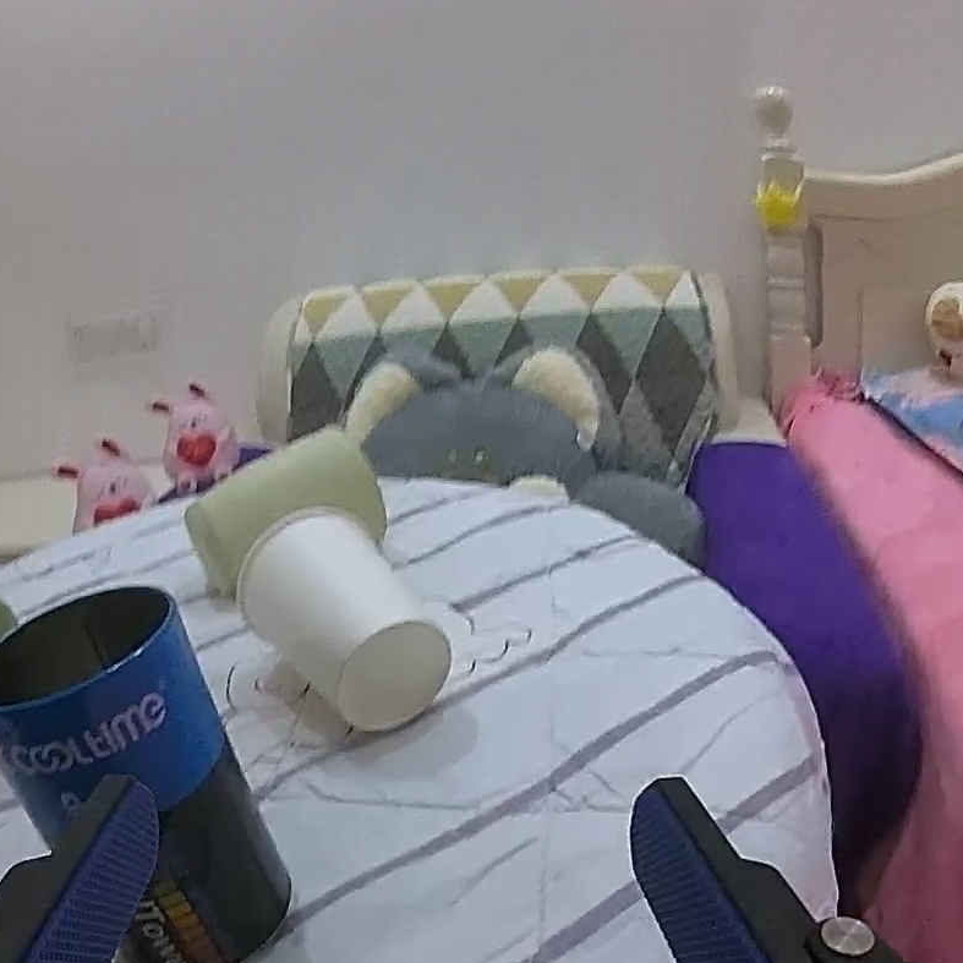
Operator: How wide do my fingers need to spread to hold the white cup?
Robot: 2.3 inches
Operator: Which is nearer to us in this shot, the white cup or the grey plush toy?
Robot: the white cup
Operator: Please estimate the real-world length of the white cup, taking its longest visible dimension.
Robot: 4.2 inches
